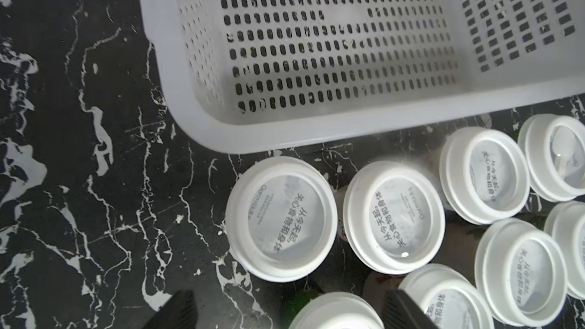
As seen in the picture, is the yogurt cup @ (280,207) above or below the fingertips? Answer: above
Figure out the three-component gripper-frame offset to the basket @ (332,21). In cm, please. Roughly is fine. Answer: 4 cm right, 7 cm up, 24 cm forward
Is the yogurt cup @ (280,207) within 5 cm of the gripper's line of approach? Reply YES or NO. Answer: YES
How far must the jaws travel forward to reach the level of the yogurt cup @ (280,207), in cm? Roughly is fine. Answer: 8 cm
